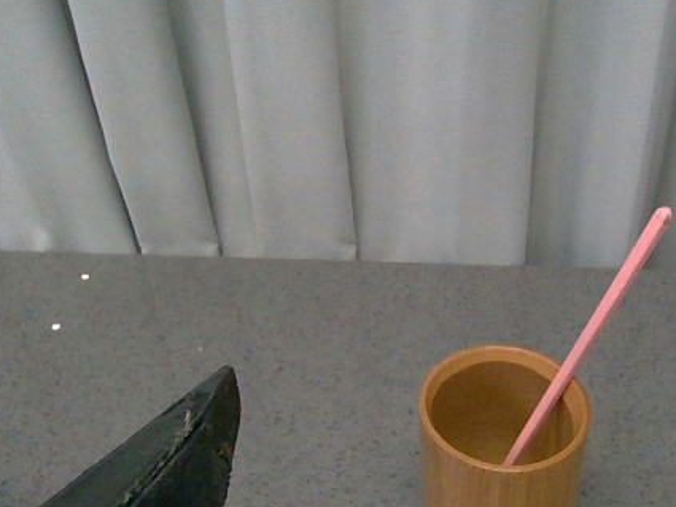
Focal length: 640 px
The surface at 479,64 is 20.1 cm above the table.
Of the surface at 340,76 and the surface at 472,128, the surface at 472,128 is lower.
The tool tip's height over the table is 28.0 cm.
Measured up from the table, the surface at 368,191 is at 6.6 cm.
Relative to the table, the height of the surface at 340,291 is 0.0 cm.
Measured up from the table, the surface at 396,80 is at 18.0 cm.
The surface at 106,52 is 21.2 cm above the table.
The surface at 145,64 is 20.0 cm above the table.
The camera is 35.2 cm above the table.
